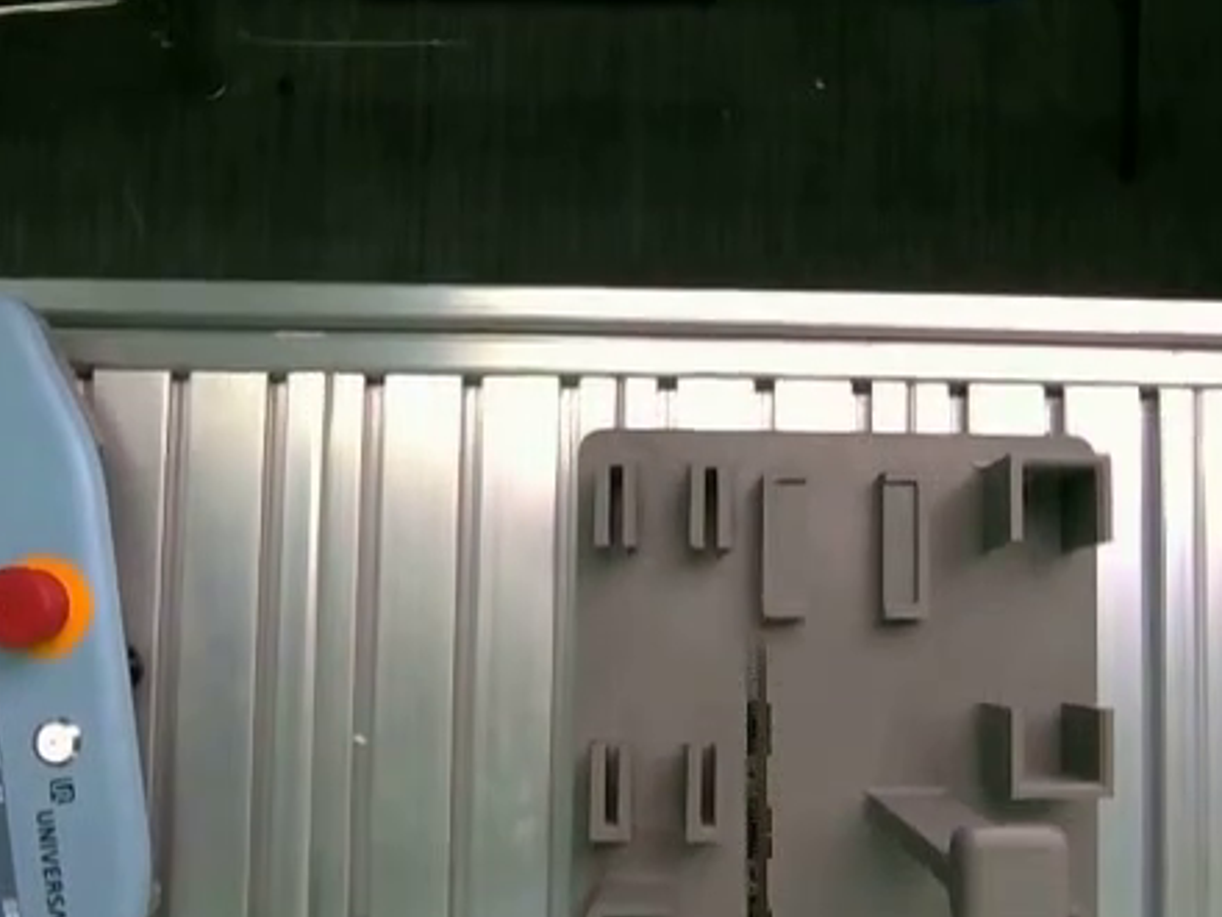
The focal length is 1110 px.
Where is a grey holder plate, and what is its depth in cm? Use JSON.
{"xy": [912, 571], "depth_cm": 42.9}
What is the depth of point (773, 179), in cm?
127.2
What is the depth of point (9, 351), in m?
0.40
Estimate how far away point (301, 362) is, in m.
0.45
